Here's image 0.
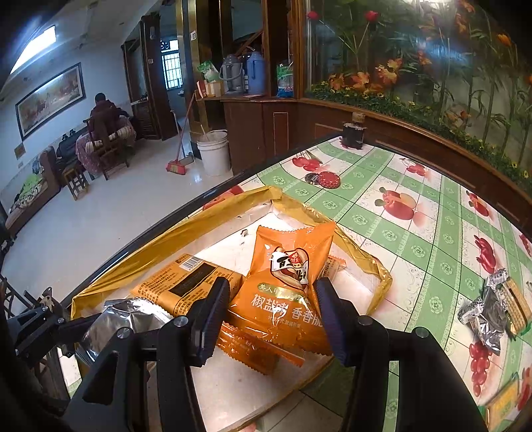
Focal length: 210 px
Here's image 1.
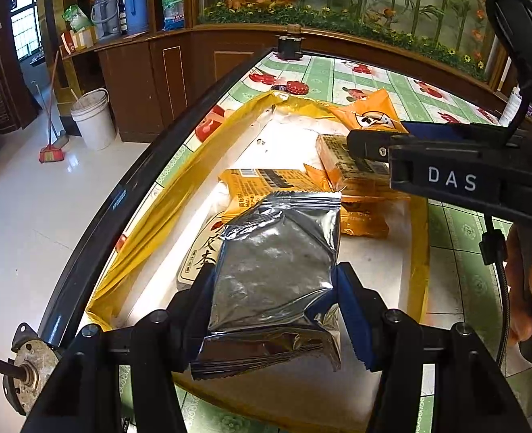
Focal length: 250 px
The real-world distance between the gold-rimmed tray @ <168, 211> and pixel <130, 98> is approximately 151 centimeters.
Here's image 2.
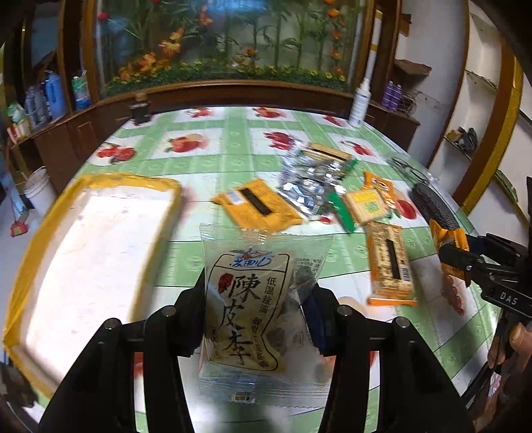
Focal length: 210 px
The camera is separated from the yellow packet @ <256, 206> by 25 centimeters.
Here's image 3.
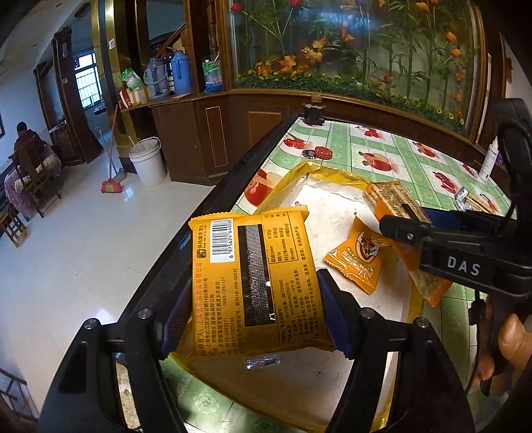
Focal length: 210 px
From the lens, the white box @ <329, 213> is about 27 centimeters away.
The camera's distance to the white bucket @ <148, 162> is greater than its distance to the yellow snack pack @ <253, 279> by 145 centimeters.
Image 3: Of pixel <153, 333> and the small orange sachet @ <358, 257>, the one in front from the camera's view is pixel <153, 333>.
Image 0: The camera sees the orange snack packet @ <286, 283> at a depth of 12 centimeters.
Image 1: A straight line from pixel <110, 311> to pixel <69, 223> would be 140 centimeters long.
